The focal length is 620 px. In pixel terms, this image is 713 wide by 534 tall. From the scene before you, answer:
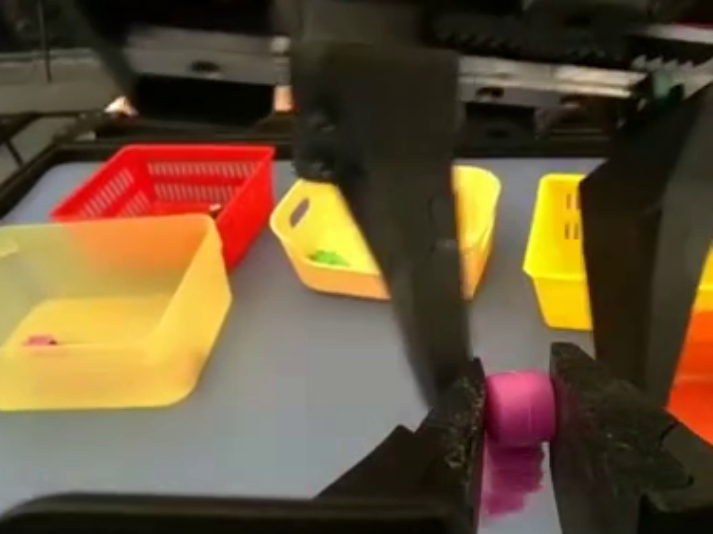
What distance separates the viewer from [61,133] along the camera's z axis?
0.733 m

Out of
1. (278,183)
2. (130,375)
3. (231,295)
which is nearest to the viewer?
(130,375)

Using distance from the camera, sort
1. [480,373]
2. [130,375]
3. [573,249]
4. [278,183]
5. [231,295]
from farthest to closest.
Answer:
[278,183] → [231,295] → [573,249] → [130,375] → [480,373]

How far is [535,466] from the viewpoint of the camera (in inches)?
3.66

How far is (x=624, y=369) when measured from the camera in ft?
0.417

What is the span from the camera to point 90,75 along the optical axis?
3.362 metres

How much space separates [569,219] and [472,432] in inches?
15.70

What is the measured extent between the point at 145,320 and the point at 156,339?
0.116 meters

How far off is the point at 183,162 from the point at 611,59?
0.492 m

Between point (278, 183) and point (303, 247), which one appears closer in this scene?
point (303, 247)

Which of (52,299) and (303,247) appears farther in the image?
(52,299)

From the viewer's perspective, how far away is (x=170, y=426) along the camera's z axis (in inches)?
15.63

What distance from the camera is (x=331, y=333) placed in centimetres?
43.1

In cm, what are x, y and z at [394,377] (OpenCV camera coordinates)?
(2.5, 7.0, 39.0)

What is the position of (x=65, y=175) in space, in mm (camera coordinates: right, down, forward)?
(-302, -96, 685)

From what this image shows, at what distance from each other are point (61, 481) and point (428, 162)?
0.353 metres

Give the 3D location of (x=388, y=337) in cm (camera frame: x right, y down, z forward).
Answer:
(2.3, 4.8, 41.7)

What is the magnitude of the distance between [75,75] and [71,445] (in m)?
3.435

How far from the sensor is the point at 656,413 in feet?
0.242

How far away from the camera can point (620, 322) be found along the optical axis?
13.2cm

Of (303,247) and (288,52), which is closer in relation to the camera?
(288,52)

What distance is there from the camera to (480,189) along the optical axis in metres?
0.447

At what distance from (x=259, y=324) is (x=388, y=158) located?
1.145 ft
